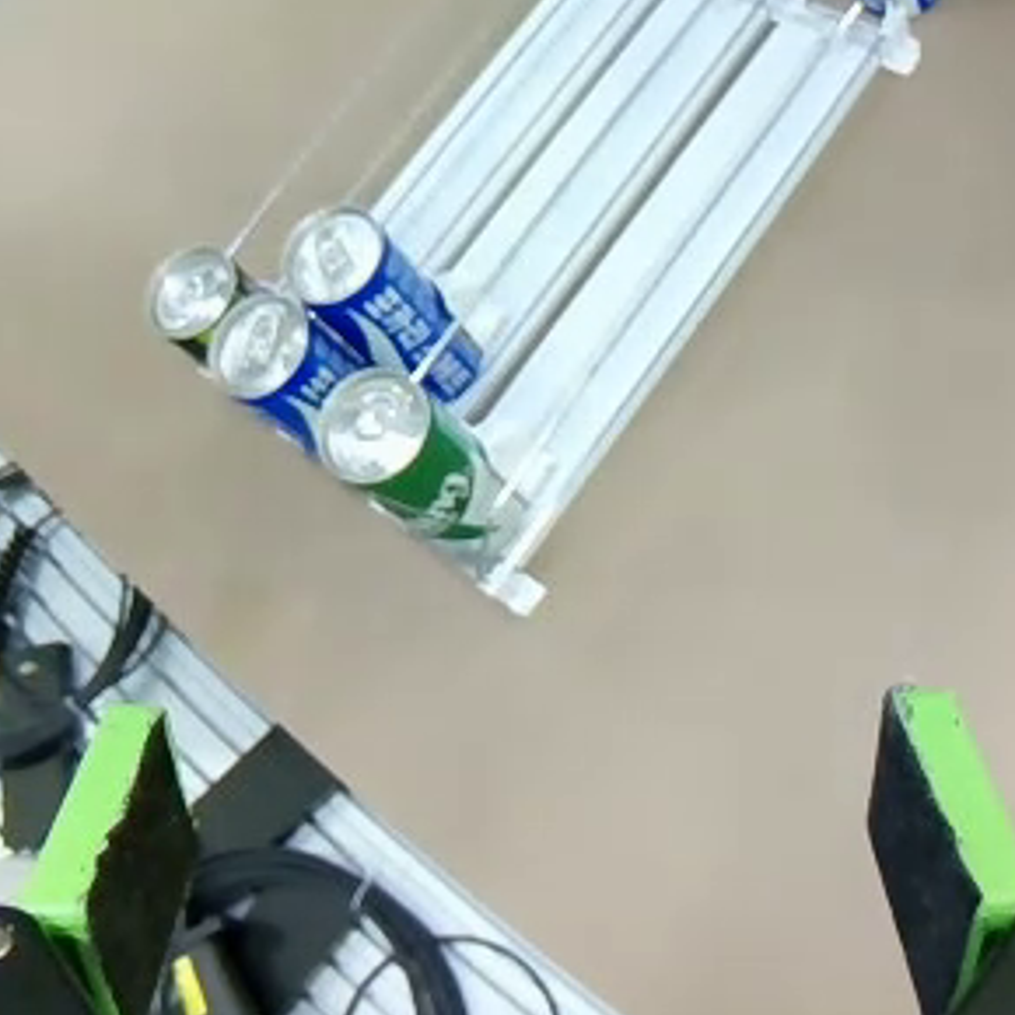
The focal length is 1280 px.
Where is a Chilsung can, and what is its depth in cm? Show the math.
Pixel: (351, 274)
Endpoints: (348, 340), (419, 273)
Size in the image = √((419 − 348)² + (340 − 273)²) = 98 px
Physical size ≈ 4.7 cm
Depth = focal length × physical size / size in the image = 1280 × 4.7 / 98 = 61.4 cm
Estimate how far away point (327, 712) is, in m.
0.638
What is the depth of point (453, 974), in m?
0.695
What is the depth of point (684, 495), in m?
0.629
